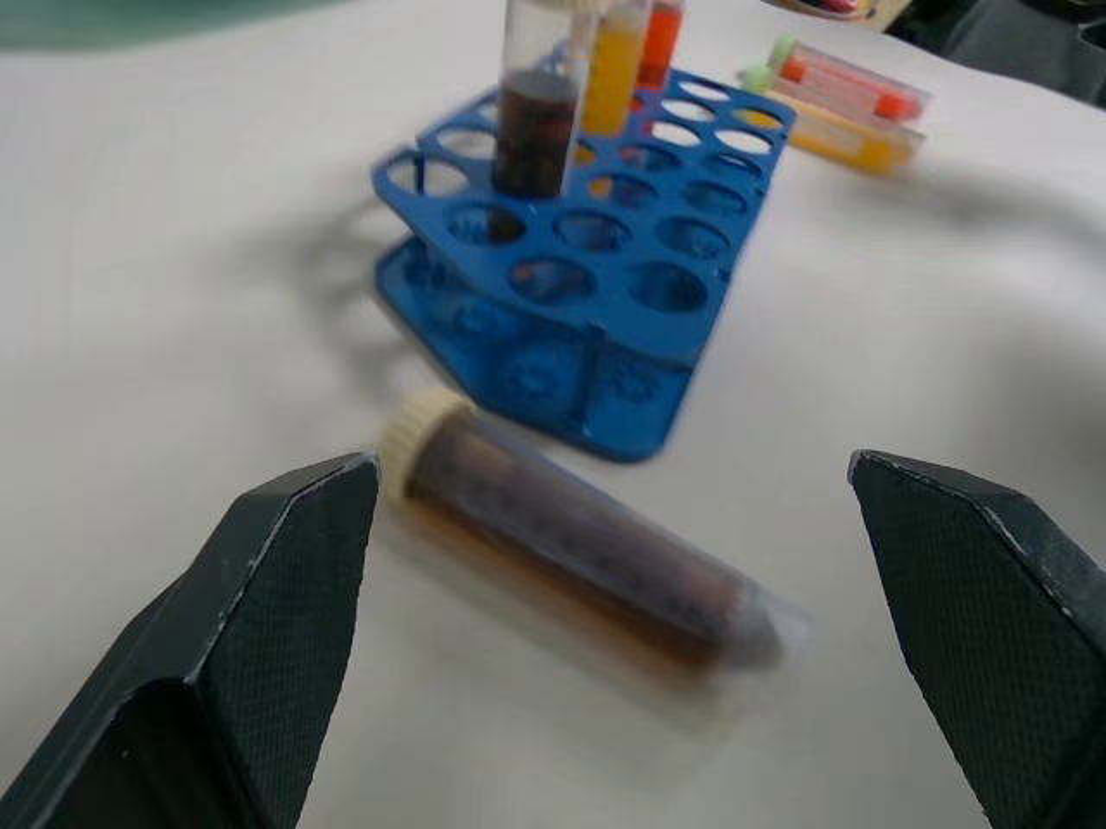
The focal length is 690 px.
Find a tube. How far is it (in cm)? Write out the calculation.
Location: (458, 474)
Opposite edges: (388, 428), (768, 668)
Apparent span = √((768 − 388)² + (668 − 428)²) = 449 px
Real span ≈ 12.0 cm
Depth = focal length × real span ÷ apparent span = 690 × 12.0 ÷ 449 = 18.4 cm
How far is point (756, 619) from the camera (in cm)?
16.1
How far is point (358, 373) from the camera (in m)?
0.234
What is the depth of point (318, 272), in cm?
27.0
